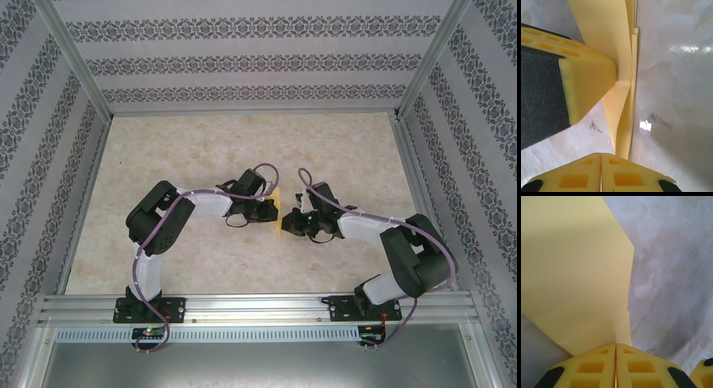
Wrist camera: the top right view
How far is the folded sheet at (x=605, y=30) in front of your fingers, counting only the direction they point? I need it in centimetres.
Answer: Estimated 4.4 cm.
